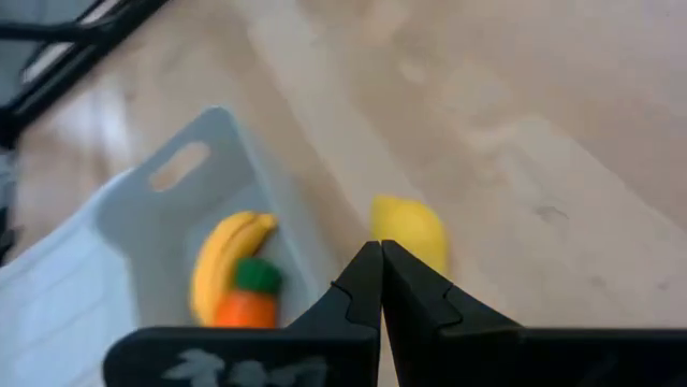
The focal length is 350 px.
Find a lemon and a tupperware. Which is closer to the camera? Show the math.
Lemon: pixel (409, 230), depth ≈ 19.3 cm
Tupperware: pixel (128, 215), depth ≈ 26.6 cm
Comparison: 19.3 < 26.6
Closer to the camera: lemon
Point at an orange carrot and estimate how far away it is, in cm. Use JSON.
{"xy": [247, 298], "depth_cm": 22.6}
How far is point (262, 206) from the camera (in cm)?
29.2
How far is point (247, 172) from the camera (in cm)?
29.8
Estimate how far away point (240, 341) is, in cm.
3.4
